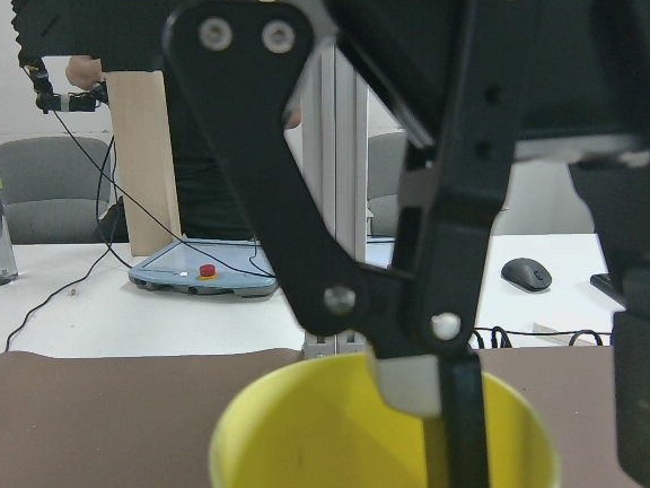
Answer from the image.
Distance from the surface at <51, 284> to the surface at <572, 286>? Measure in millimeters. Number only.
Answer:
1028
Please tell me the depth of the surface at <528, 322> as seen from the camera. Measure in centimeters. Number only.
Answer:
87.6
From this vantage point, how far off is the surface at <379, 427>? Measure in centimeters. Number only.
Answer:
14.7
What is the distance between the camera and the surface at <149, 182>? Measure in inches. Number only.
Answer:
45.9
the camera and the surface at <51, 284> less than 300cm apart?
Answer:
yes
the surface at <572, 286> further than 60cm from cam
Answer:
yes
